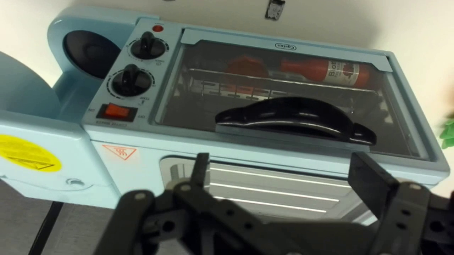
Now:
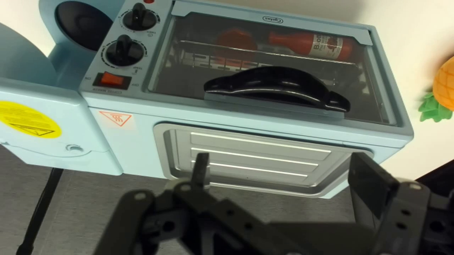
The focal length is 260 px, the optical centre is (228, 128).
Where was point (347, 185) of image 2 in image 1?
[373, 220]
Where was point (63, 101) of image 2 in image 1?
[64, 134]
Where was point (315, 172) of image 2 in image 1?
[335, 208]
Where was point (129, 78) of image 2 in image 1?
[136, 109]
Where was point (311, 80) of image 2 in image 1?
[332, 110]
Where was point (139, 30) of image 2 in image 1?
[147, 59]
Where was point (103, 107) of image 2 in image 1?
[106, 141]
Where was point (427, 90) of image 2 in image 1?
[449, 117]
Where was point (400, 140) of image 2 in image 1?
[434, 177]
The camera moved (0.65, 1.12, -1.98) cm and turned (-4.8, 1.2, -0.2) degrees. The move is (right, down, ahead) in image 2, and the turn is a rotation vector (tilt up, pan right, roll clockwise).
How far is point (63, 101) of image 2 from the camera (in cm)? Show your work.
Same point in image 1: (64, 134)
Lens distortion: small
Without the rotation = (64, 134) rotated by (4.8, -1.2, 0.2) degrees = (56, 112)
Shift in y = 112 - 101 = 11 px
Pixels from centre = 112 - 128 = -16 px
Depth = (focal length × move down - pixels from centre × move ahead) / shift = (260 × 1.12 - (-16) × (-1.98)) / 11 = (291.2 - 31.68) / 11 = 259.52 / 11 = 23.6 cm
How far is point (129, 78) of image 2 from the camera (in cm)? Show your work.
Same point in image 1: (136, 109)
Lens distortion: small
Without the rotation = (136, 109) rotated by (4.8, -1.2, 0.2) degrees = (129, 86)
Shift in y = 86 - 78 = 8 px, too small to triangulate
Depth by eye ≈ 25.0 cm
